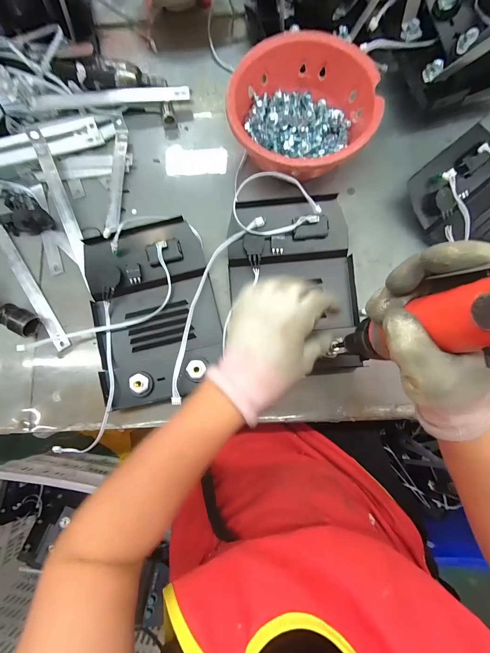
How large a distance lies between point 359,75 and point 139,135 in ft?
0.963

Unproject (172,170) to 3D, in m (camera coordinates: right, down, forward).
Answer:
(-0.105, -0.222, 0.427)

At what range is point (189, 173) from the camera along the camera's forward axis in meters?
0.431

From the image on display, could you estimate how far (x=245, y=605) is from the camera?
0.213m

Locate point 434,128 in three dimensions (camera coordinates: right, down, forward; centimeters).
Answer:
(26.2, -27.4, 44.3)

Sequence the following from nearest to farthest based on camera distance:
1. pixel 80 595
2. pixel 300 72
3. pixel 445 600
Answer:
pixel 80 595, pixel 445 600, pixel 300 72

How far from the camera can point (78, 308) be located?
0.379 m

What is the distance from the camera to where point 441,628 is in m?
0.216

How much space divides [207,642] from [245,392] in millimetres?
181

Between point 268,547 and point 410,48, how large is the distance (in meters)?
0.602

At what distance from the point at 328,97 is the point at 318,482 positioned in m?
0.519

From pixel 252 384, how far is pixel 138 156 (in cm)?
37.4

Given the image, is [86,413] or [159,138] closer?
[86,413]

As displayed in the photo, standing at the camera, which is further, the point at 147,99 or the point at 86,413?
the point at 147,99

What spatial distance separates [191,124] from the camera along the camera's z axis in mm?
443

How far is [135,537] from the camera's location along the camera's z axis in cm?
23.3

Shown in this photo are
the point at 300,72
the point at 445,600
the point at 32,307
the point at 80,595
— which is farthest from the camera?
the point at 300,72

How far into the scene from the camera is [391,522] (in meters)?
0.374

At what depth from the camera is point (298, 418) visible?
1.148ft

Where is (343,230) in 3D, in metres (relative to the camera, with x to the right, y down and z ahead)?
(0.120, -0.116, 0.376)

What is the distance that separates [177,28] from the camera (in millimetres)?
480

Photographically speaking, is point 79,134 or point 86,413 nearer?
point 86,413

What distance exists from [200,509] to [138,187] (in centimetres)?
46.6
